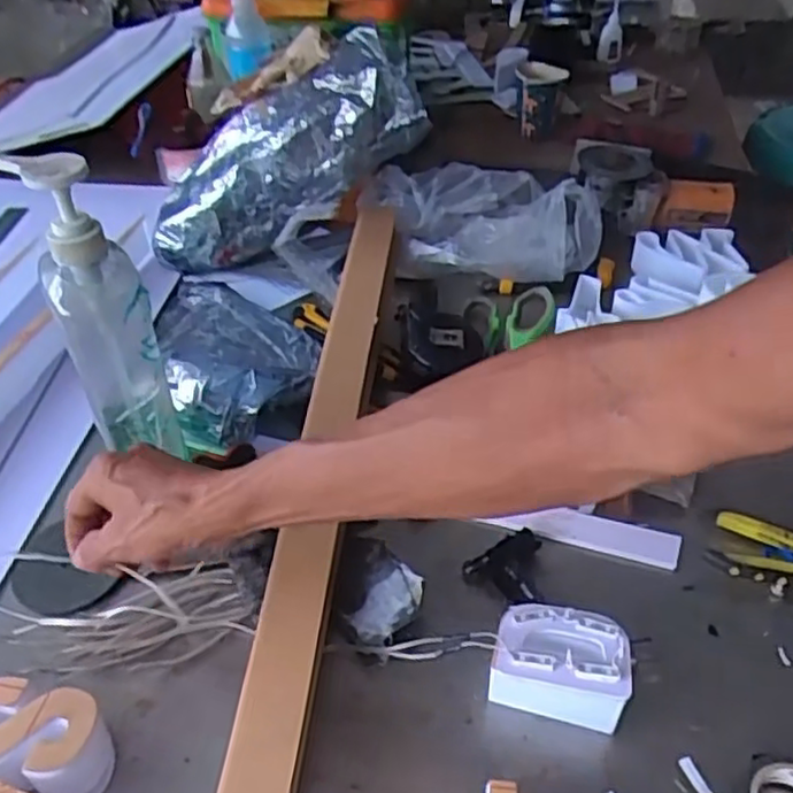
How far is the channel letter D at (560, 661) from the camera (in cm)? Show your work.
Edge pixels: (493, 650), (632, 687)
Real span ≈ 9.4 cm
Span in pixels = √((632 - 493)² + (687 - 650)²) = 144 px
Focal length ≈ 780 px
Distance = focal length × real span / span in pixels = 780 × 9.4 / 144 = 50.9 cm
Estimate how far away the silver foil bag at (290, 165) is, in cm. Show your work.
Edge pixels: (154, 251), (409, 69)
Real span ≈ 35.5 cm
Span in pixels = √((409 - 154)² + (251 - 69)²) = 313 px
Distance = focal length × real span / span in pixels = 780 × 35.5 / 313 = 88.5 cm
